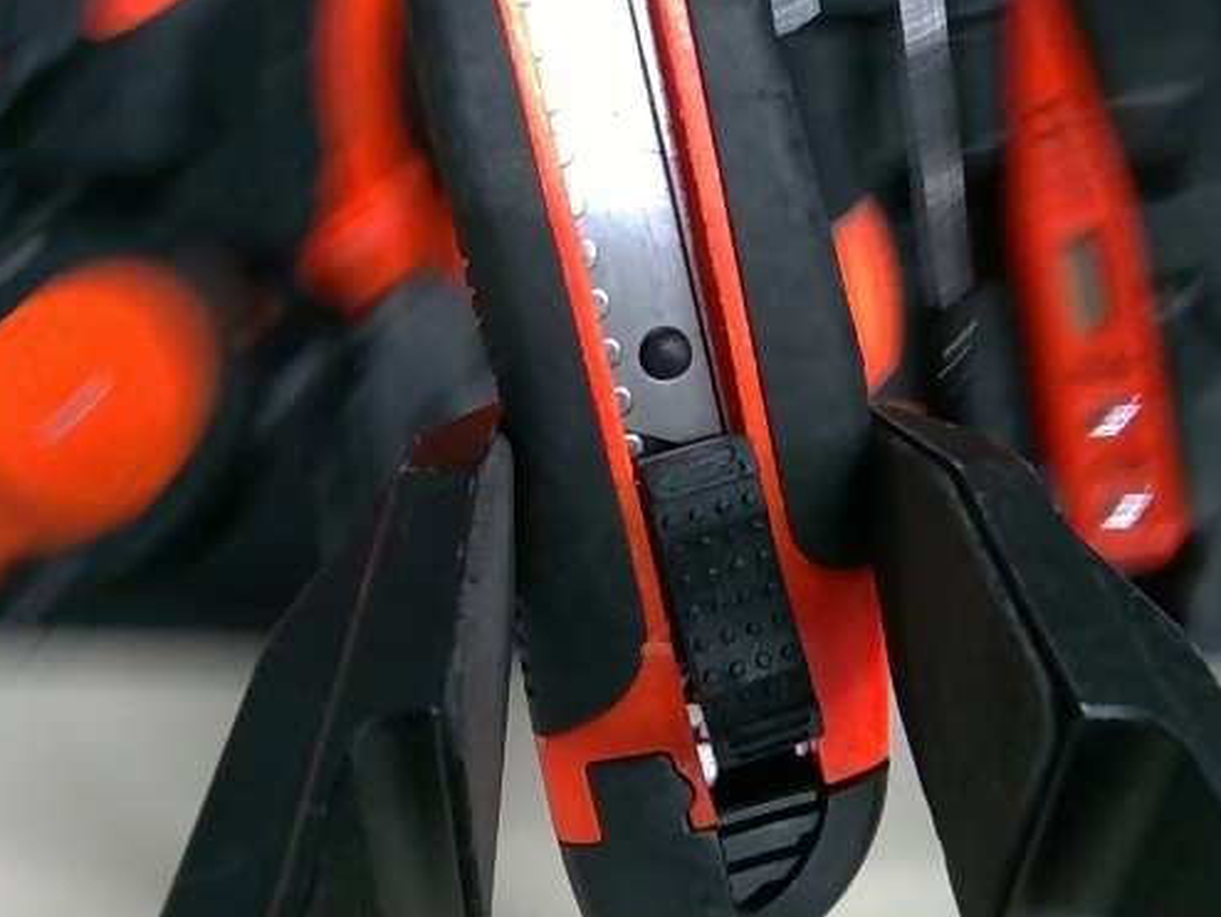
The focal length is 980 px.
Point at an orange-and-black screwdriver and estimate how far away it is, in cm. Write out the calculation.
Position in the image: (1073, 223)
Edges: (1009, 247), (1143, 225)
Apparent size = √((1143 - 1009)² + (247 - 225)²) = 136 px
Real size ≈ 2.3 cm
Depth = focal length × real size / apparent size = 980 × 2.3 / 136 = 16.6 cm
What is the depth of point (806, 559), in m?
0.097
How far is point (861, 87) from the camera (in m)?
0.177
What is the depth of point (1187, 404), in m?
0.151
